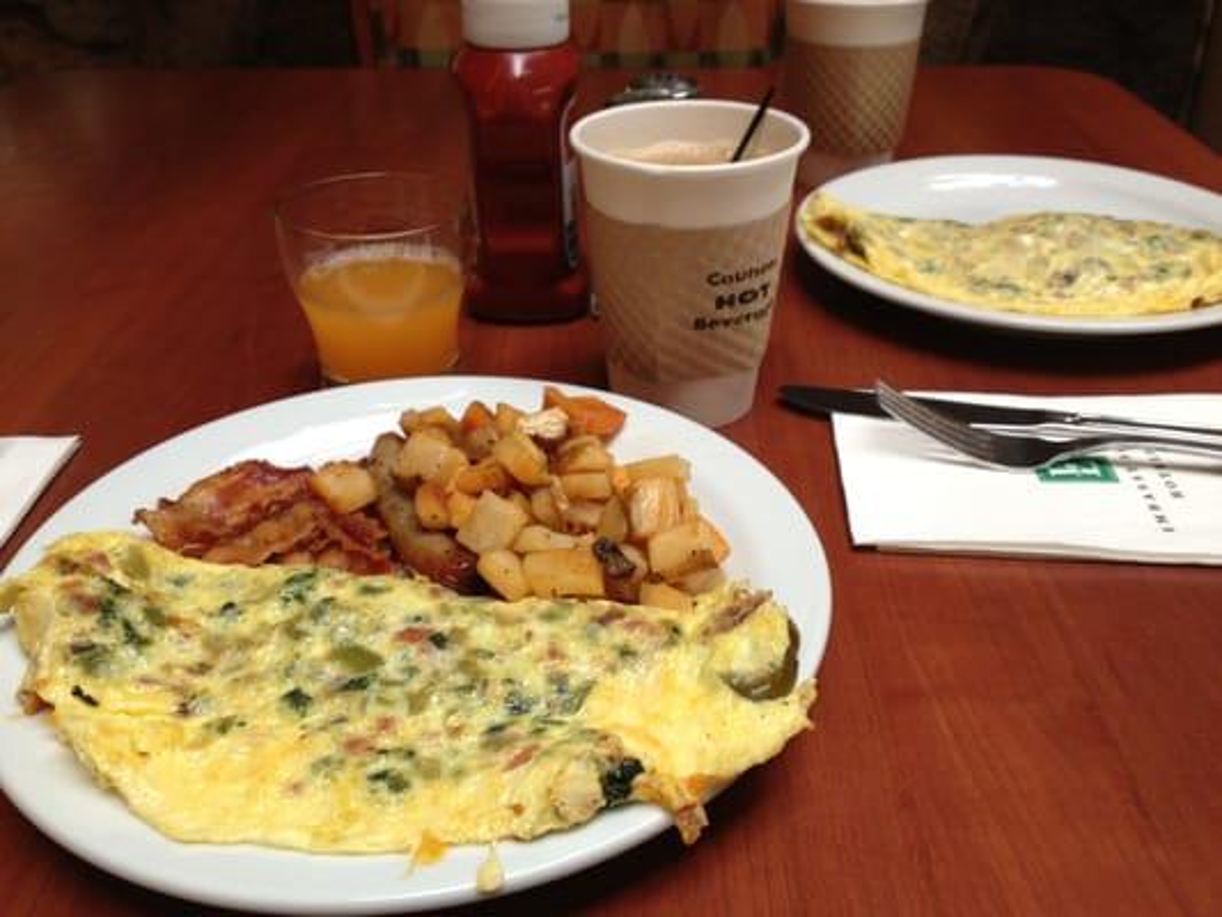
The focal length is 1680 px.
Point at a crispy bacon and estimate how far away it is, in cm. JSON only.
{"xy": [267, 521], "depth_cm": 55.2}
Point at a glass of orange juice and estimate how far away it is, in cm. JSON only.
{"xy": [377, 271], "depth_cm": 65.4}
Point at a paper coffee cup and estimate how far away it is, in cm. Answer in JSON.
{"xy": [686, 251], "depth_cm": 59.5}
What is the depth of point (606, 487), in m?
0.560
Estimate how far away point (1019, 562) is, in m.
0.553
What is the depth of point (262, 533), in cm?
54.9
